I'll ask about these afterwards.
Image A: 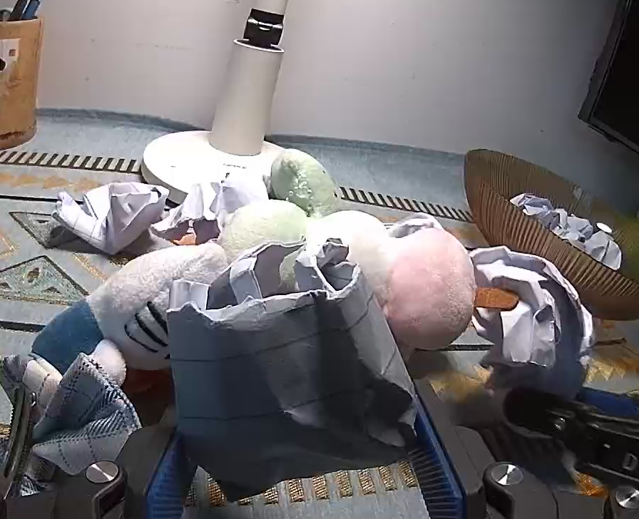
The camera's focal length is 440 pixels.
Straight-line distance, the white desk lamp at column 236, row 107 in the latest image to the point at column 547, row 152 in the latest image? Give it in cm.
They're about 45.9 centimetres apart.

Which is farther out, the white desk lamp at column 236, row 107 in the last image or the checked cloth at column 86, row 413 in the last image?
The white desk lamp, by depth.

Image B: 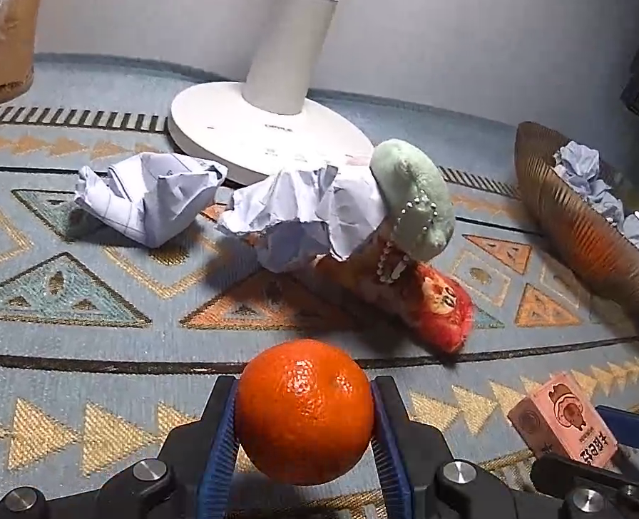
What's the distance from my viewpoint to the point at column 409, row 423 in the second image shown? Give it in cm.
Somewhere near 9.7 centimetres.

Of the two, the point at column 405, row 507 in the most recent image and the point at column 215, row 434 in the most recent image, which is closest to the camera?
The point at column 405, row 507 in the most recent image is closest.

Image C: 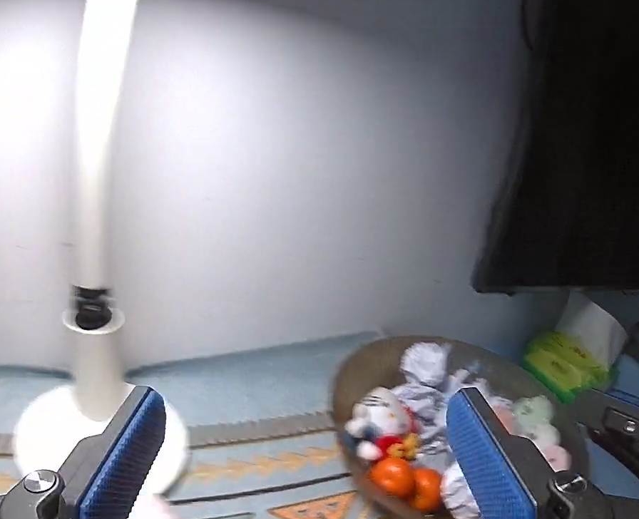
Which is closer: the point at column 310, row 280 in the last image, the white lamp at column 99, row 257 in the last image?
The white lamp at column 99, row 257 in the last image is closer to the camera.

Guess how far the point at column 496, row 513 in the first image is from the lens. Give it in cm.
Roughly 6.7 centimetres from the viewpoint.

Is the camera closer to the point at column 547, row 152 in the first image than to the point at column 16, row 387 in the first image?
no

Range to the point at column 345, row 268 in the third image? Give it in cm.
49.5 centimetres from the camera.

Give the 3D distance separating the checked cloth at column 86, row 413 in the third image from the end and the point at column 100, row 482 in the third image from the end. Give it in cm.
It comes to 4.6 centimetres.

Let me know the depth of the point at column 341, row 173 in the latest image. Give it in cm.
That's 44.3 centimetres.

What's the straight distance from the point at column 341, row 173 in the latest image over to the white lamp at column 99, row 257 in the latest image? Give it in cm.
Around 25.1 centimetres.

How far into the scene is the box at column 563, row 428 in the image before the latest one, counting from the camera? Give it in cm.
It's roughly 17.7 centimetres from the lens.

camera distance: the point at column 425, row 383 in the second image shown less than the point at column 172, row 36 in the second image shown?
yes

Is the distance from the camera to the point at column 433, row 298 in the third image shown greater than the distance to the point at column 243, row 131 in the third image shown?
yes

